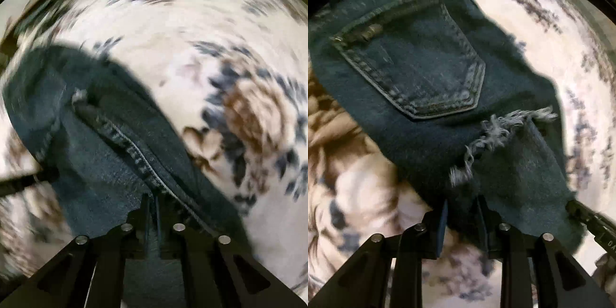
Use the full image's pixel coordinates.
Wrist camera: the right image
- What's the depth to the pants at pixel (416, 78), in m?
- The pants at pixel (416, 78) sits about 0.109 m away.
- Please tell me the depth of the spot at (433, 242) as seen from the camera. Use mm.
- Depth: 63 mm.
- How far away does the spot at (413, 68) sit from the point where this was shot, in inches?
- It's 4.3 in away.
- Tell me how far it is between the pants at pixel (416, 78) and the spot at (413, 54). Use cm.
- Close to 3.0 cm.
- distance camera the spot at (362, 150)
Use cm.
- Roughly 11.1 cm from the viewpoint.
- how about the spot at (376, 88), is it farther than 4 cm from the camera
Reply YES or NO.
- YES
